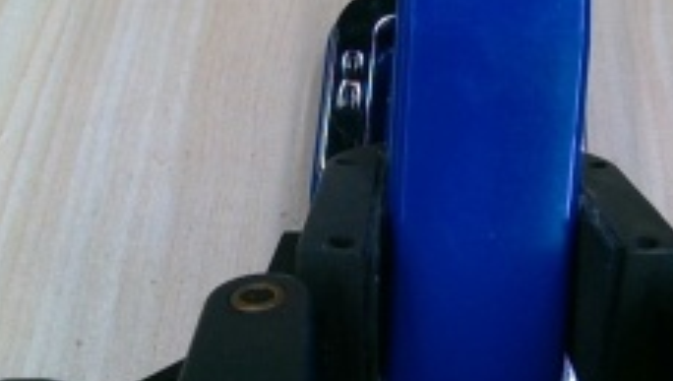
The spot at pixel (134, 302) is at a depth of 5.4 inches.
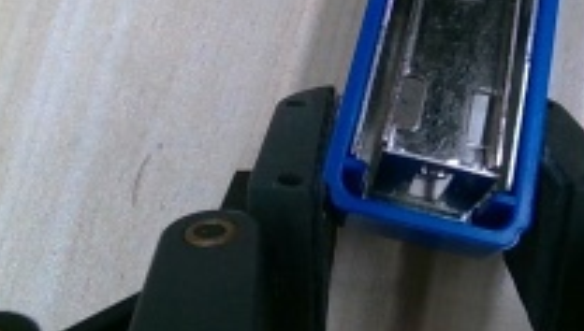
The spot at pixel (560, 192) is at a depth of 2.8 inches.
